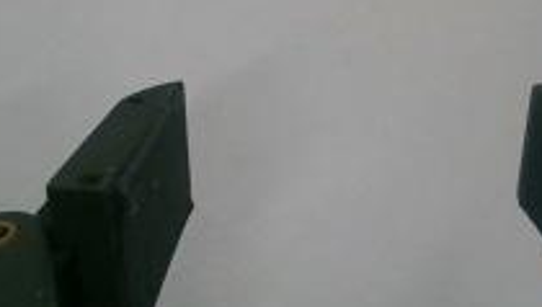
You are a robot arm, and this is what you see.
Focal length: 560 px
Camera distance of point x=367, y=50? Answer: 8.2 inches
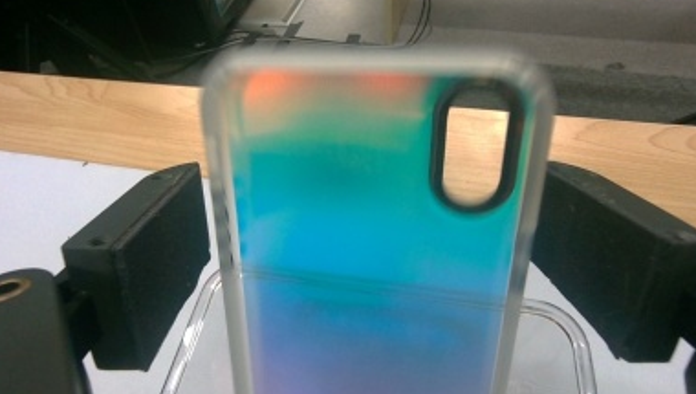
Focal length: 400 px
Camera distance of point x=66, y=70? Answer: 50.8 inches
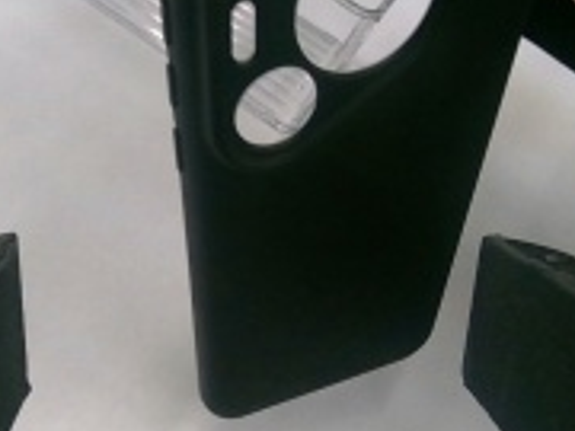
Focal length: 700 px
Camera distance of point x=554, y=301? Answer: 3.7 inches
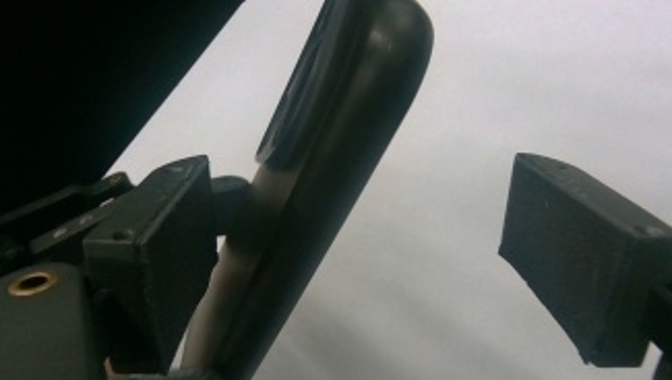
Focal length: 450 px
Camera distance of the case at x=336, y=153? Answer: 3.6 inches
